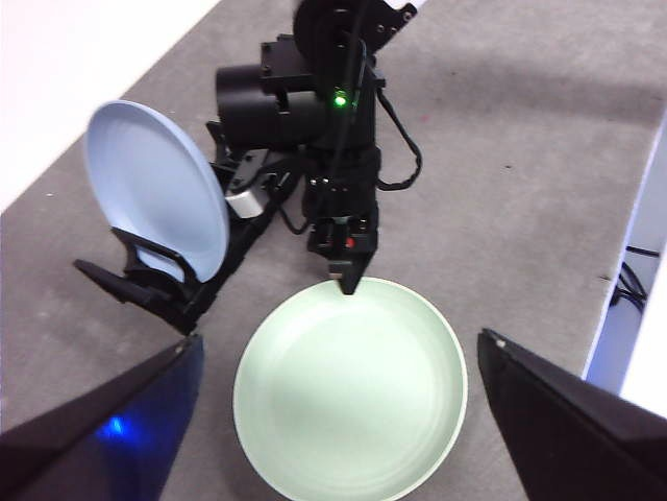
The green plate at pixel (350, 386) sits 306 mm from the gripper's fingertips.
